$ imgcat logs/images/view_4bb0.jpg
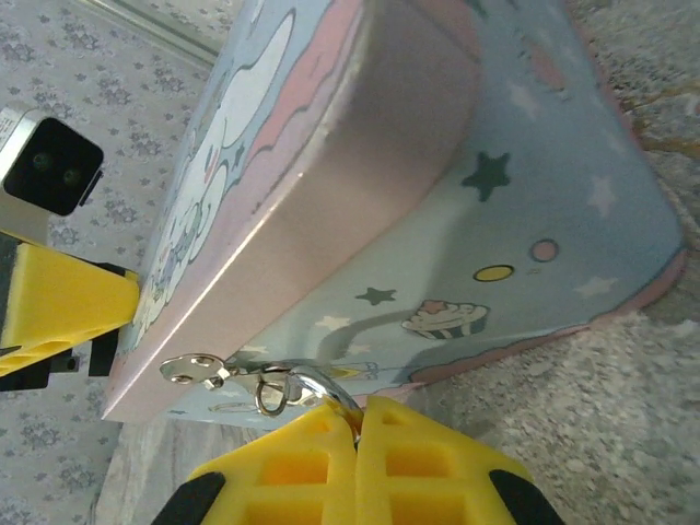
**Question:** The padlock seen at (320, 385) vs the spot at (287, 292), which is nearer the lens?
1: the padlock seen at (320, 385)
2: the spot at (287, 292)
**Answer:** 2

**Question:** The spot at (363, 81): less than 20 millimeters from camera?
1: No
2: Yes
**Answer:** 1

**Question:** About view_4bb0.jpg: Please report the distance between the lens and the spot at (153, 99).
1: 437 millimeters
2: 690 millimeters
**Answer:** 2

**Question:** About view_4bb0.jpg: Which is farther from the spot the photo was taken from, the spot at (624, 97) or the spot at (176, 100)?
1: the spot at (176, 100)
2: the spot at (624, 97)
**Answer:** 1

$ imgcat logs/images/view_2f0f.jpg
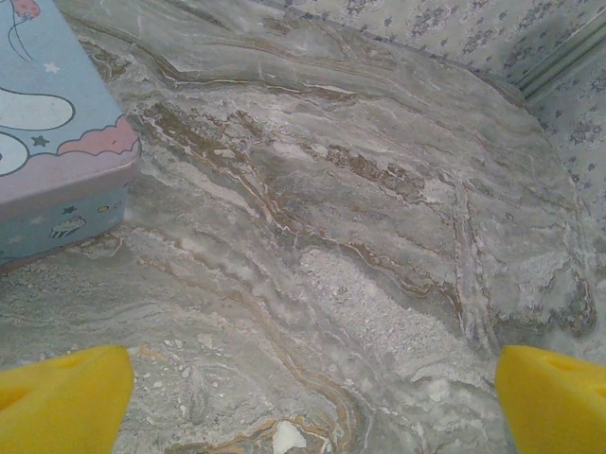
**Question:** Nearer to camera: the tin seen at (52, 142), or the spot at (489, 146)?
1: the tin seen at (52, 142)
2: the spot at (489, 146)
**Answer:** 1

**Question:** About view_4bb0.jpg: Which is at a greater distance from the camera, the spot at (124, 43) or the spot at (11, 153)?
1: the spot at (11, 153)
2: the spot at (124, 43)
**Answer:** 2

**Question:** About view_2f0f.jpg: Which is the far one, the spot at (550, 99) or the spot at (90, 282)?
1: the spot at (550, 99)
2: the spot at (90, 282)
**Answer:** 1

